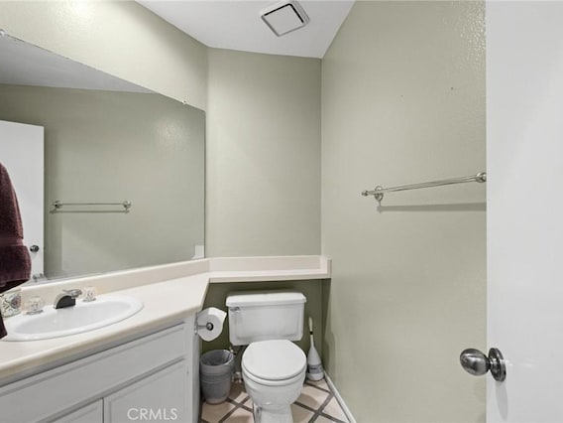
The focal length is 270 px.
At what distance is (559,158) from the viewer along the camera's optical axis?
1.28ft

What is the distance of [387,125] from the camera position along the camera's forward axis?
1233 mm

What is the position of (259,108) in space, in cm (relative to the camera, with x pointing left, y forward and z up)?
(17, 202, 77)

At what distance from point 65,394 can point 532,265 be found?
4.10 feet

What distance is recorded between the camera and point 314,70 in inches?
83.1

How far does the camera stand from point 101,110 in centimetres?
146

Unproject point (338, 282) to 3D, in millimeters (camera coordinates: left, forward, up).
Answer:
(-376, 1778, -469)

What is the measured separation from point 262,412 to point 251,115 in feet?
6.24

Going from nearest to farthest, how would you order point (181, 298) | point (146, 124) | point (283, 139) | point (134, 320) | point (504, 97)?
point (504, 97) → point (134, 320) → point (181, 298) → point (146, 124) → point (283, 139)

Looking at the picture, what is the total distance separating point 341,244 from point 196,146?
3.93 feet

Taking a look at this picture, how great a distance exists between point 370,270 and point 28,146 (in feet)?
5.58

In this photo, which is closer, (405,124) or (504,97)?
(504,97)

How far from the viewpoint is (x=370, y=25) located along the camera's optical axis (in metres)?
1.37

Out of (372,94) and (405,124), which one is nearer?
(405,124)

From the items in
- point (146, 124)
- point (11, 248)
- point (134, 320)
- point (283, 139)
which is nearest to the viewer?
point (11, 248)

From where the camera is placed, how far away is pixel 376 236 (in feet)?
4.26

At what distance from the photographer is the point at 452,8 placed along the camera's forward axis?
0.86m

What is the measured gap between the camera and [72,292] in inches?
46.0

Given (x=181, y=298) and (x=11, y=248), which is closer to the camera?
(x=11, y=248)

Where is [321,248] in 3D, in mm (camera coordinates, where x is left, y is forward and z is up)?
(-313, 2105, -291)

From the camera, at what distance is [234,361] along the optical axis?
197 cm

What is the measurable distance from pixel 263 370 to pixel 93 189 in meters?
1.32

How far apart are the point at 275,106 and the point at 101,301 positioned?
1660 mm
